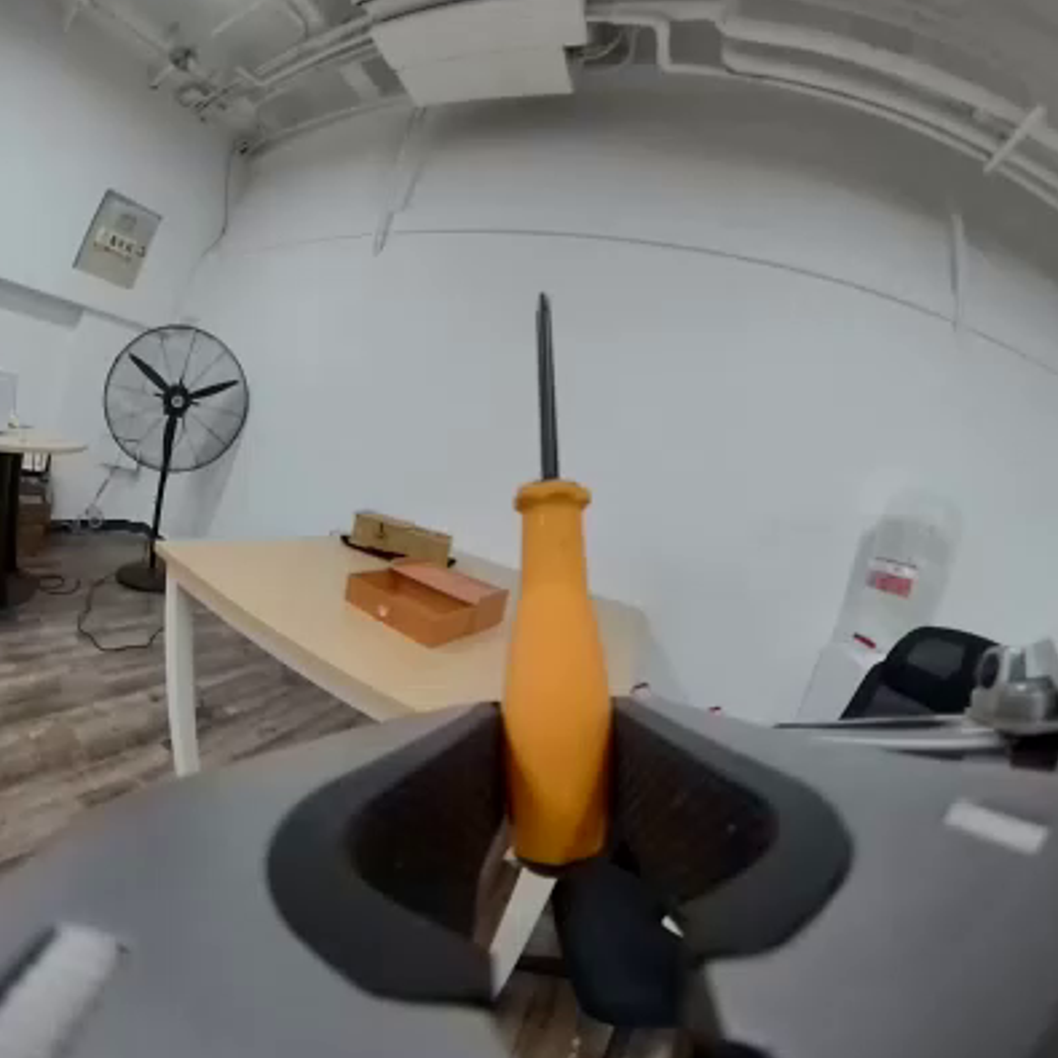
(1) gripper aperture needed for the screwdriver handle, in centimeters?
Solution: 2.6
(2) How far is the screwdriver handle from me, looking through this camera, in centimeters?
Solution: 10.0
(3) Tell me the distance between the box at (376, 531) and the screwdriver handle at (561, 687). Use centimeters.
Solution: 116.6
